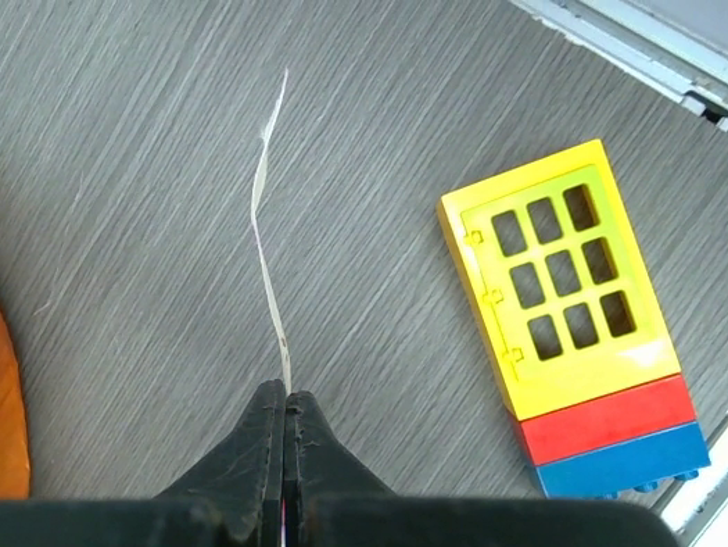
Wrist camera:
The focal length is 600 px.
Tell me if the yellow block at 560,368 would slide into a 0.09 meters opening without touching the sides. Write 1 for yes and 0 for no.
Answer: 1
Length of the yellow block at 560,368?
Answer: 0.094 meters
